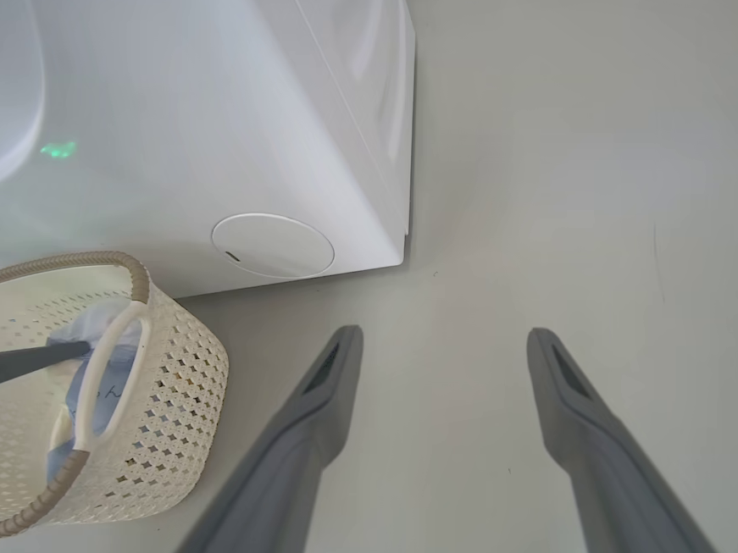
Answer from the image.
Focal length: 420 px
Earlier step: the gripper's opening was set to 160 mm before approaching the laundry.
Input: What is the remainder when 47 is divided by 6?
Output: 5
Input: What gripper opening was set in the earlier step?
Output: 160 mm
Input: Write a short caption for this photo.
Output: Robot gripper in a laundry area
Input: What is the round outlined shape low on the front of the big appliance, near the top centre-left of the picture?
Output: A round white cover panel
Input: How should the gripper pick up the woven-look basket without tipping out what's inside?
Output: Grip it firmly by the rim or handle and lift it slowly while keeping it level.
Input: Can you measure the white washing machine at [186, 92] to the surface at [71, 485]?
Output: 254 millimetres
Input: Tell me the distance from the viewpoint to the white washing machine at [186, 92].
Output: 259 millimetres
